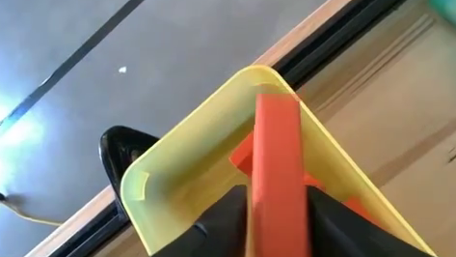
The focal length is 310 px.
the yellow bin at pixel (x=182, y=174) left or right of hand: left
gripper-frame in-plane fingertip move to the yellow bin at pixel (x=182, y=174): 7 cm left, 5 cm down
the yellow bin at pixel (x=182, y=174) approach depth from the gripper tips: 14 cm
